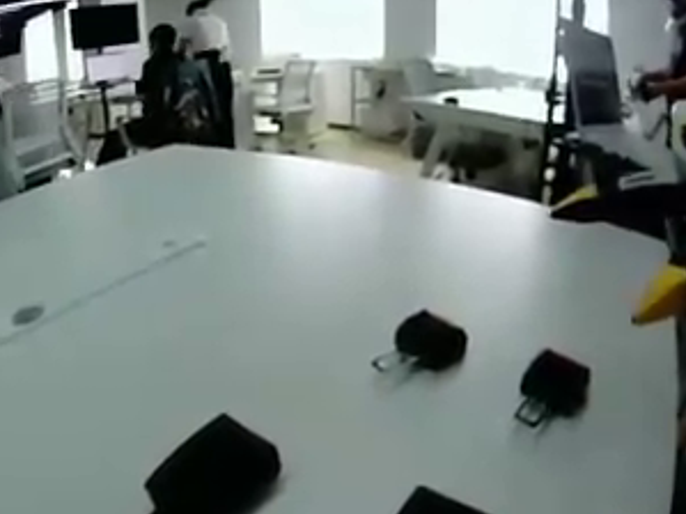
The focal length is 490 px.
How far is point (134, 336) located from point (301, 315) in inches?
6.33

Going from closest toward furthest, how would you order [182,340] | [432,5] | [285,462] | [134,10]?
[285,462] < [182,340] < [134,10] < [432,5]

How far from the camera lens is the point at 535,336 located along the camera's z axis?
1.405 feet

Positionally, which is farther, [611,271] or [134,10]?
[134,10]

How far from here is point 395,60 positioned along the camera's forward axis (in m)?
4.367

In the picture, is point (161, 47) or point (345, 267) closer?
point (345, 267)

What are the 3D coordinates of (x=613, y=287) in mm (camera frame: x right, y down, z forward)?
(328, 29, 521)

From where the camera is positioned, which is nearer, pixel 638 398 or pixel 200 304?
pixel 638 398

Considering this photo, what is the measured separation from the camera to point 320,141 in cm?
457.6

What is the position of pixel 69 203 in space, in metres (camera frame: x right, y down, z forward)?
(-0.515, -0.114, 0.819)

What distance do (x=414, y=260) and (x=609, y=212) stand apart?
10.34 inches

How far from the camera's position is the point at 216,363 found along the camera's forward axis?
386mm

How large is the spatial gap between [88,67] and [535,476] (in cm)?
413.5

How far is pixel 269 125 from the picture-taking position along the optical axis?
440.4 centimetres

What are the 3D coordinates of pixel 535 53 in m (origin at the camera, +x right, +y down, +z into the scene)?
(1.661, -1.741, 3.661)

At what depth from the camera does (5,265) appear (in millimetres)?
571

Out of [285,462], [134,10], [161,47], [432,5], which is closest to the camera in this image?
[285,462]

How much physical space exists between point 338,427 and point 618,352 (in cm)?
28.2

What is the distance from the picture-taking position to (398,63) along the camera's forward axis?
4.321 meters

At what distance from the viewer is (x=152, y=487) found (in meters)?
0.240

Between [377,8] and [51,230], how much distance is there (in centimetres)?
436.4

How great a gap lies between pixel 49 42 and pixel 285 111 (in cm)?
398.9

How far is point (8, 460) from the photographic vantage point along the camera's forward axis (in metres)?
0.266
